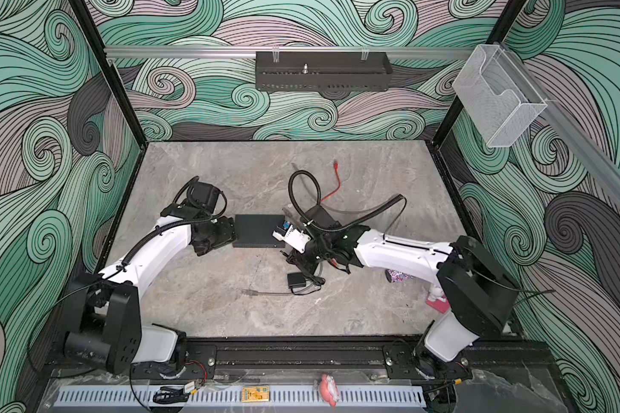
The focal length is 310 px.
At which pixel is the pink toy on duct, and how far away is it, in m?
(329, 389), 0.668 m
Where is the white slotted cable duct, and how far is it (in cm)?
(68, 395), 70.7 cm
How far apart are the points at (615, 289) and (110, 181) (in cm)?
133.6
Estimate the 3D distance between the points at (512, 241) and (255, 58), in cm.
92.9
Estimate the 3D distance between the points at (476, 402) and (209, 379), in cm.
61.3
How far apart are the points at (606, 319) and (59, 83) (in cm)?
137.2
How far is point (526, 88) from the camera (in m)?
0.820
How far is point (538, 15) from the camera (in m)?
0.814
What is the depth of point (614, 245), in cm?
62.9
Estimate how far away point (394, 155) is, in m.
1.213
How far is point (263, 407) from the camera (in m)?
0.693
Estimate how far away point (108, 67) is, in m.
1.003
